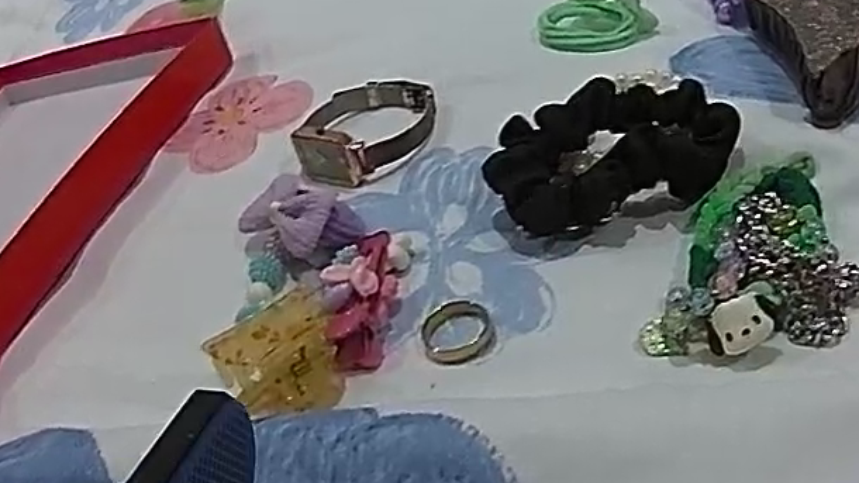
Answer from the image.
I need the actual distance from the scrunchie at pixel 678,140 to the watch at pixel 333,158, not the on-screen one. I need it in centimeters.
Close to 14 cm.

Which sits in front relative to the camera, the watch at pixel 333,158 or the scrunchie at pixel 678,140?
The scrunchie is nearer the lens.

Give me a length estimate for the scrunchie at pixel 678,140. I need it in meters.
0.09 m or so.

